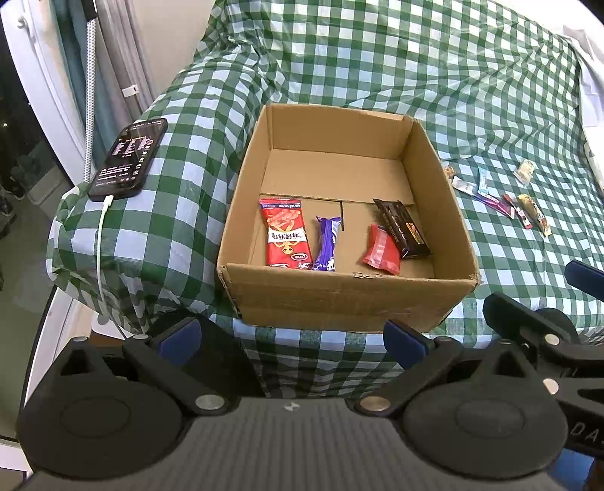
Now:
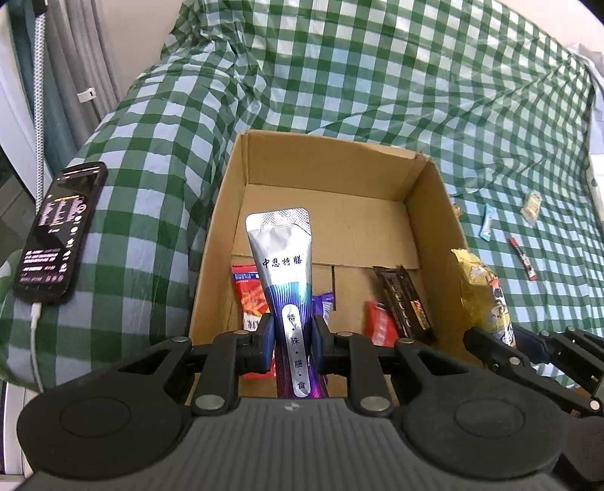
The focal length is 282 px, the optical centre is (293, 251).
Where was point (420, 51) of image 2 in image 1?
[411, 44]
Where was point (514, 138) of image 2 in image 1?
[504, 113]
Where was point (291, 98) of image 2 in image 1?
[306, 90]
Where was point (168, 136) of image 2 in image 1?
[211, 107]
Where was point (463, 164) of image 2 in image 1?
[457, 136]
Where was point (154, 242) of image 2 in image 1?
[203, 167]
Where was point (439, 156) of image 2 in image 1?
[435, 130]
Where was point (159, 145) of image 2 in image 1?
[205, 112]
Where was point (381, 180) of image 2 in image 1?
[378, 140]
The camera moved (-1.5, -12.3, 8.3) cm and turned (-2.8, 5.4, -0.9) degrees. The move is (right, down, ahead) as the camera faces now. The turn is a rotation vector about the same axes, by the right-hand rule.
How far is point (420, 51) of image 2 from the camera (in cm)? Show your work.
Match in image 1: (411, 44)
Lens distortion: too large to triangulate
Estimated depth ≈ 46.0 cm
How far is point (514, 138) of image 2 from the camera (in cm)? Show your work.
Match in image 1: (504, 113)
Lens distortion: too large to triangulate
Estimated depth ≈ 51.5 cm
